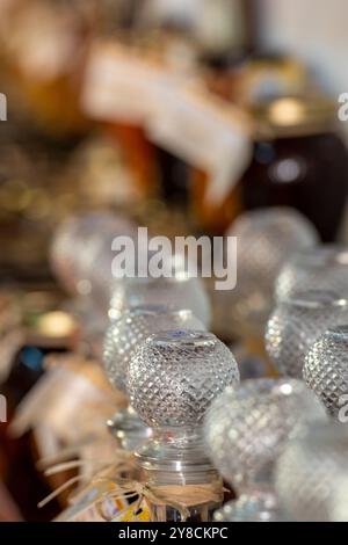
Q: How long is the faceted glass stopper at (x=263, y=260) in reality?
A: 6.3 cm.
Q: Q: distance between the glass bottle at (x=255, y=441) and the faceted glass stopper at (x=263, y=260)?
A: 35.5 cm.
Q: Tell me the distance from the viewpoint to the faceted glass stopper at (x=263, y=260).
A: 101.6 cm.
